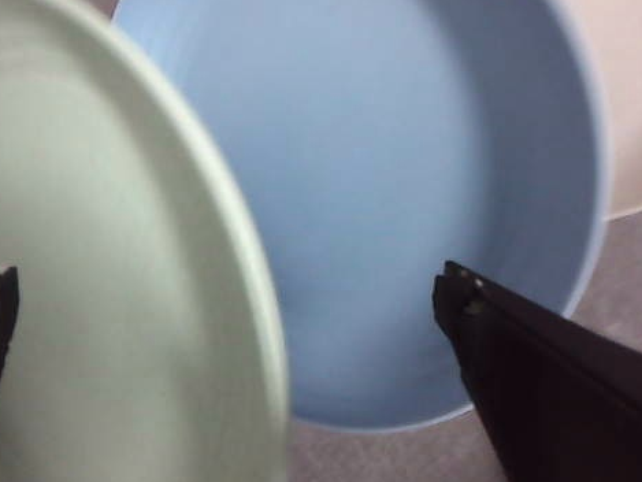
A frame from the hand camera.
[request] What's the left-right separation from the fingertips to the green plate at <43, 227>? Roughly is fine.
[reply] Left: 57mm
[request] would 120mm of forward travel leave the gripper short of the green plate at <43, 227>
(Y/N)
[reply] N
